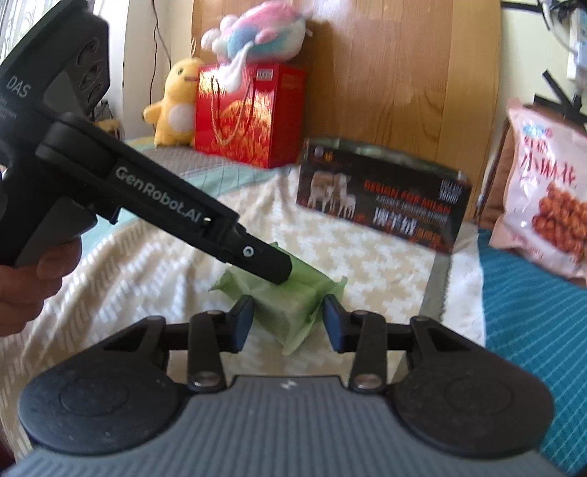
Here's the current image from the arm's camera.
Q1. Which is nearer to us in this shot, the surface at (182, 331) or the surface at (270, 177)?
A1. The surface at (182, 331).

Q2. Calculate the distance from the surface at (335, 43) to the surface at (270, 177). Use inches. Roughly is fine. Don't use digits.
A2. Eleven inches.

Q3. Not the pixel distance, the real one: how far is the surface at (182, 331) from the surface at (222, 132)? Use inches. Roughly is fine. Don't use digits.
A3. Nineteen inches.

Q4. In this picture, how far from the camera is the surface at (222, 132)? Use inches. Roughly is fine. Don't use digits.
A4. Twenty inches.

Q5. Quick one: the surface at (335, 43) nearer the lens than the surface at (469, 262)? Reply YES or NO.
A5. NO.

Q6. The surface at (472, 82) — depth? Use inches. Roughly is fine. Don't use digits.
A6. Twelve inches.

